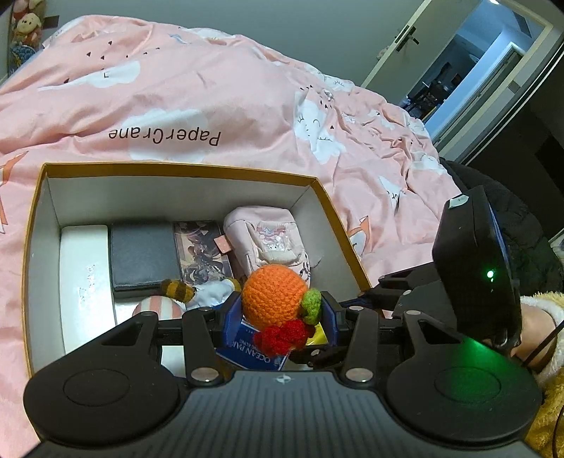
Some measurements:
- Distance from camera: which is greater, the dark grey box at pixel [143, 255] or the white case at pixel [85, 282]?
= dark grey box
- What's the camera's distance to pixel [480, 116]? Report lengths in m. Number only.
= 1.462
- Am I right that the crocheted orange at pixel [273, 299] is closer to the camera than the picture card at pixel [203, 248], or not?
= Yes.
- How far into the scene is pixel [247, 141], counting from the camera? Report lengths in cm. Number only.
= 40.2
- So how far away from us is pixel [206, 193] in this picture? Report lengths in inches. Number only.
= 10.3
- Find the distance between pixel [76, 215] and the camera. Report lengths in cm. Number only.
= 20.1
